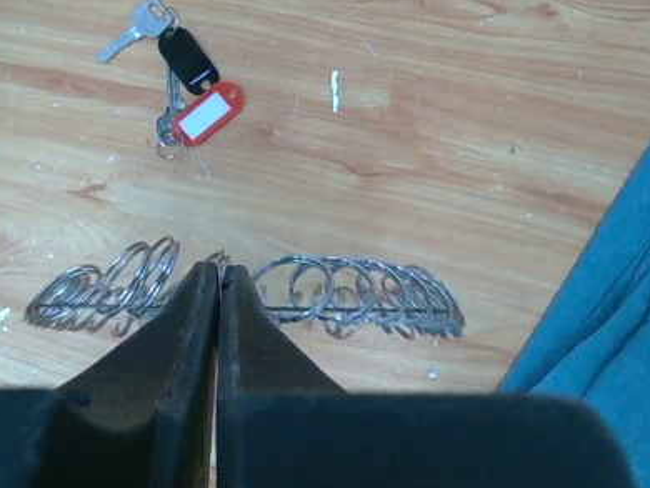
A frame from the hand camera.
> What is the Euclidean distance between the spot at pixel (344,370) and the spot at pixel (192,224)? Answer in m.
I get 0.120 meters.
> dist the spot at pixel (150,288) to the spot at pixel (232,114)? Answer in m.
About 0.114 meters.
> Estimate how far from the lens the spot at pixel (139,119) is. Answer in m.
It's roughly 0.381 meters from the lens.
